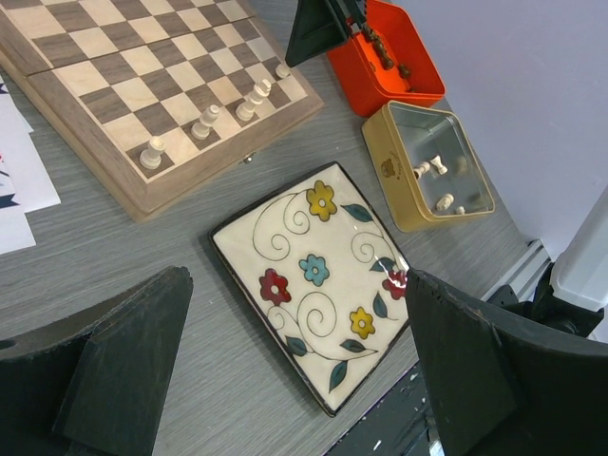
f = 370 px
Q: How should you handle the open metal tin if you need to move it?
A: I should grip it gently by its sides and keep it level so the pieces inside don't spill.
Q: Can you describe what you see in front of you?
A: I see a grey wood-look surface with a wooden chessboard that has a few pale pieces along one edge. Near it are a square panel decorated with flowers and swirls, an open gold tin holding pale pieces, and an orange container with dark pieces inside. Part of another dark gripper is visible near the board, and some printed paper lies off to the left.
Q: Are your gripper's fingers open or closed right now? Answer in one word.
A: Open
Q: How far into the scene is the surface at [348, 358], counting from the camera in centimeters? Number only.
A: 38.2
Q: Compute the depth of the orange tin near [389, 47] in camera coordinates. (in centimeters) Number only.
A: 68.7
